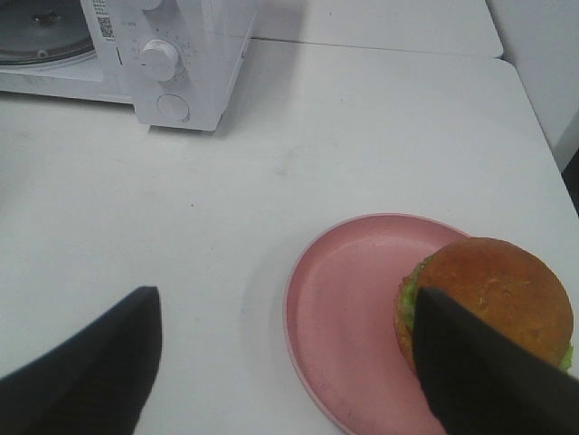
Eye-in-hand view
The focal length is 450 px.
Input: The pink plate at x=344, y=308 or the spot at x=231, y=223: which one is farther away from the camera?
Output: the spot at x=231, y=223
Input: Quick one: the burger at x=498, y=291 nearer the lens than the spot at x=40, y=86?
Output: yes
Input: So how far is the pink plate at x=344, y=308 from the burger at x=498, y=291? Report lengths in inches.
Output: 5 in
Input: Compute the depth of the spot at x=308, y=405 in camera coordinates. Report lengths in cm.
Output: 34 cm
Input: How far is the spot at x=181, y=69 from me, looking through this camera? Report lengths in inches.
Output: 18 in
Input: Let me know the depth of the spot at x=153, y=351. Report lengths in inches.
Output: 4 in
